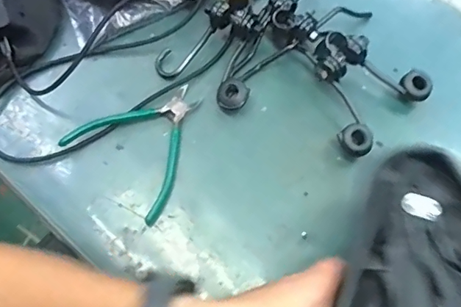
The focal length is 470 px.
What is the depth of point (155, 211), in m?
0.50
